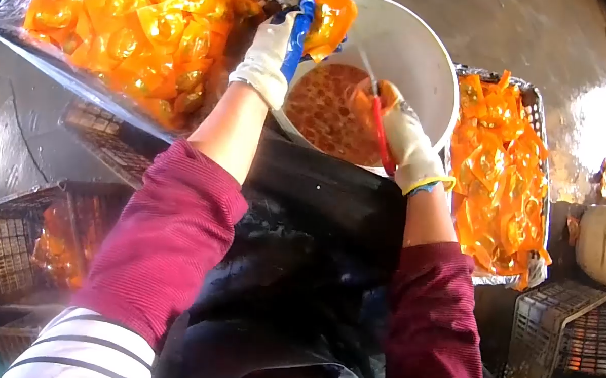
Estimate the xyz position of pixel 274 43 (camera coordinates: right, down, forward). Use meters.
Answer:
(-0.025, -0.161, 0.319)

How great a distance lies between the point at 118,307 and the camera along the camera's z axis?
16.6cm

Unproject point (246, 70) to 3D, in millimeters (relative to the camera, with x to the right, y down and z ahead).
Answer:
(-56, -127, 314)

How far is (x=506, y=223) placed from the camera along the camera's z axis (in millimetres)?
566

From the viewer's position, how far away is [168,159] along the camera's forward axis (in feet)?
0.899

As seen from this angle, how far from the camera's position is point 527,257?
1.873ft

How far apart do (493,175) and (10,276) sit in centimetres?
128.3

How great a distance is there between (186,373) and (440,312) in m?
0.233

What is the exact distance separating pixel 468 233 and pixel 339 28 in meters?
0.465

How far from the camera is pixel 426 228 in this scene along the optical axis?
1.034ft

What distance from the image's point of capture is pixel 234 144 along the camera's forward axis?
0.311 m

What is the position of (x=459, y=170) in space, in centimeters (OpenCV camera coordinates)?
(31.3, -4.1, 56.5)

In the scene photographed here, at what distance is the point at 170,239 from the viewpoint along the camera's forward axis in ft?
0.762

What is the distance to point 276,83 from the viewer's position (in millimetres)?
322

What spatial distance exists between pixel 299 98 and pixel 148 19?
1.287 ft

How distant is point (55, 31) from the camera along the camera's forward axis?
354 mm
